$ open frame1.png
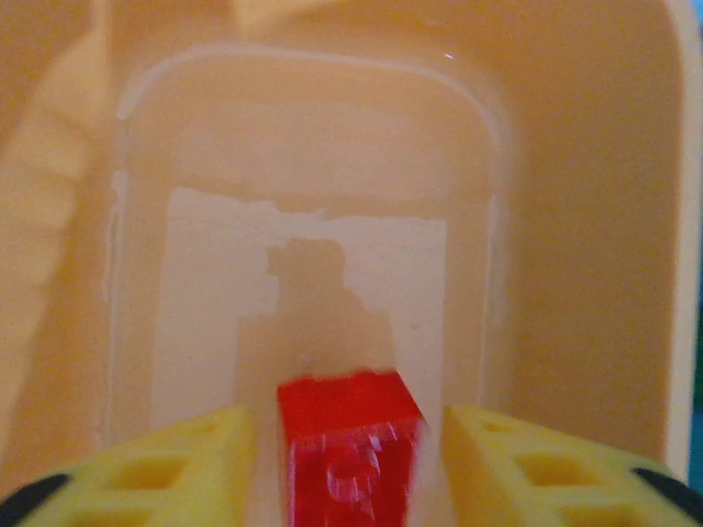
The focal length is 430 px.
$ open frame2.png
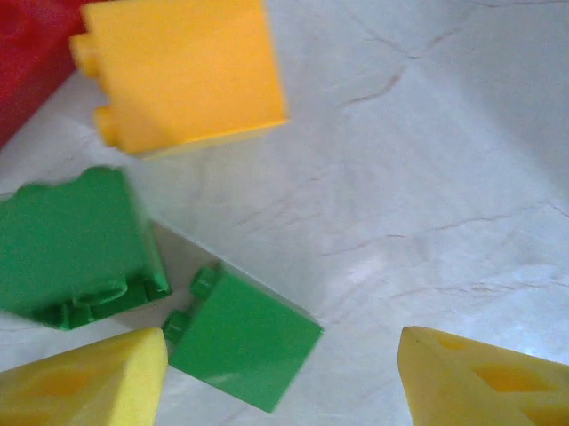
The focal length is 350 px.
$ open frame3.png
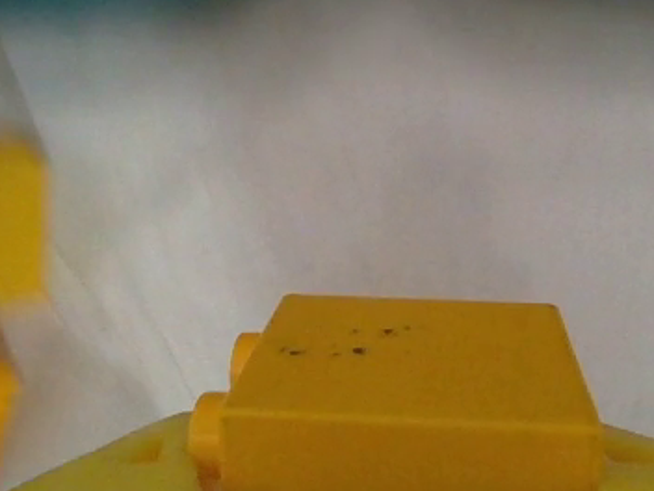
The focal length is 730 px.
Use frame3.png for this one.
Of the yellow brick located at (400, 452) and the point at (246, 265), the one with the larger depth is the point at (246, 265).
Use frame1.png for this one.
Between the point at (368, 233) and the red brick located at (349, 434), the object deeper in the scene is the point at (368, 233).
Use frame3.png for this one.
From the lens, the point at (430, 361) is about 3 inches away.
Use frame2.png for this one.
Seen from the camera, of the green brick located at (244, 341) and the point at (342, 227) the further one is the point at (342, 227).
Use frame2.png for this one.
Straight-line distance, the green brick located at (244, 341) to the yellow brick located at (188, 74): 3 inches.
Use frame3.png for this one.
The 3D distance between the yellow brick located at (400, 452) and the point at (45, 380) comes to 6 inches.
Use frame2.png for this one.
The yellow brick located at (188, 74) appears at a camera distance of 3 inches.
